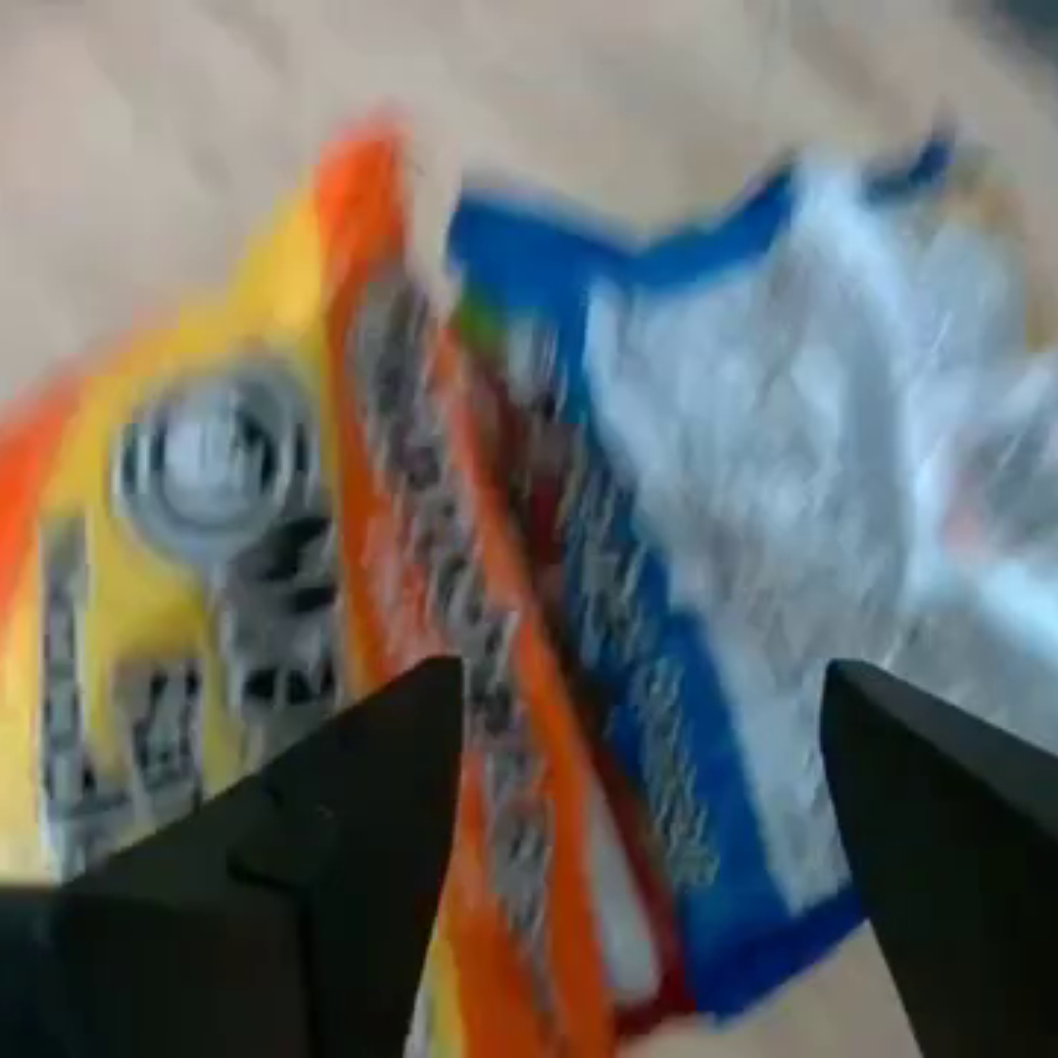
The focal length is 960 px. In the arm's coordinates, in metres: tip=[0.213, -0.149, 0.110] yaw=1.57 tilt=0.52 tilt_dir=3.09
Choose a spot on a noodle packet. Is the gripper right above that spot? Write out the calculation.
Noodle packet: pixel (119, 589)
Spot straight below the gripper: (620, 695)
Gap right in the image ≈ -0.060 m
Gap up in the image ≈ 0.012 m
Image right, in the arm's axes = (cos(yaw), sin(yaw)) = (cos(1.57), sin(1.57)) = (0.001, 1.000)
Image up, in the arm's axes = (-sin(yaw), cos(yaw)) = (-1.000, 0.001)
Move = gap right × image right + gap up × image up = -0.060 × (0.001, 1.000) + 0.012 × (-1.000, 0.001) = (-0.012, -0.060) m
New position = tip + move = (0.213, -0.149) + (-0.012, -0.060) = (0.201, -0.209) m
Length of the move = √((-0.012)² + (-0.060)²) = 0.061 m
Lined up (within 0.02 m)? 0.061 ≥ 0.02, so no
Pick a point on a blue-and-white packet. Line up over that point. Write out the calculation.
Blue-and-white packet: pixel (850, 442)
Spot straight below the gripper: (620, 695)
Gap right in the image ≈ 0.034 m
Gap up in the image ≈ 0.038 m
Image right, in the arm's axes = (cos(yaw), sin(yaw)) = (cos(1.57), sin(1.57)) = (0.001, 1.000)
Image up, in the arm's axes = (-sin(yaw), cos(yaw)) = (-1.000, 0.001)
Move = gap right × image right + gap up × image up = 0.034 × (0.001, 1.000) + 0.038 × (-1.000, 0.001) = (-0.038, 0.034) m
New position = tip + move = (0.213, -0.149) + (-0.038, 0.034) = (0.175, -0.115) m
Length of the move = √((-0.038)² + 0.034²) = 0.051 m
Lined up to begin with (within 0.02 m)? 0.051 ≥ 0.02, so no
